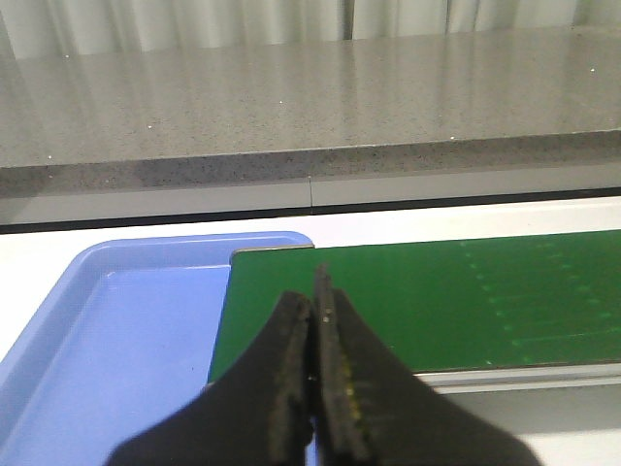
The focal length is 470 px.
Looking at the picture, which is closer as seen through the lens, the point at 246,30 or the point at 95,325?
the point at 95,325

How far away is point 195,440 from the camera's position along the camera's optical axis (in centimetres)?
6.3

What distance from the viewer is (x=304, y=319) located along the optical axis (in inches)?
3.96

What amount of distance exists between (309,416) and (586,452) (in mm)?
342

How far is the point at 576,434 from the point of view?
1.147 feet

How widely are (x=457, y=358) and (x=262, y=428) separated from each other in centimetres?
28.9

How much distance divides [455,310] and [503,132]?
0.311 metres

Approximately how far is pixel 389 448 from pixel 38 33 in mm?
1279

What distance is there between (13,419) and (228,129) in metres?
0.411

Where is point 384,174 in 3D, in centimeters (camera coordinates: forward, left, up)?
(60.7, -9.4, 4.7)

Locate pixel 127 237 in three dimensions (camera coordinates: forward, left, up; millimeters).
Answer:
(602, 231, -33)

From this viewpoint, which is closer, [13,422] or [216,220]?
[13,422]

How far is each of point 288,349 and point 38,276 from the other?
550mm

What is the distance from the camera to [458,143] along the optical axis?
58.3 cm

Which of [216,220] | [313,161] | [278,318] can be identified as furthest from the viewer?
[216,220]

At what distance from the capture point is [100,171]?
587 millimetres

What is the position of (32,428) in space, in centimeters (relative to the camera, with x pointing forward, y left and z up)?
(36.8, 21.4, -16.7)

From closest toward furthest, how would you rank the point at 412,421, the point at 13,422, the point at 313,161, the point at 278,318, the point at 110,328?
the point at 412,421 → the point at 278,318 → the point at 13,422 → the point at 110,328 → the point at 313,161

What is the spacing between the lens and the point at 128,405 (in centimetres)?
38.1

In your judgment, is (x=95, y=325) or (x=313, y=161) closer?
(x=95, y=325)

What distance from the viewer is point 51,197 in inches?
23.89

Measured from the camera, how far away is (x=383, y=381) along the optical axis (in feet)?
0.251

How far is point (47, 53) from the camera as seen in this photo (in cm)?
111.5
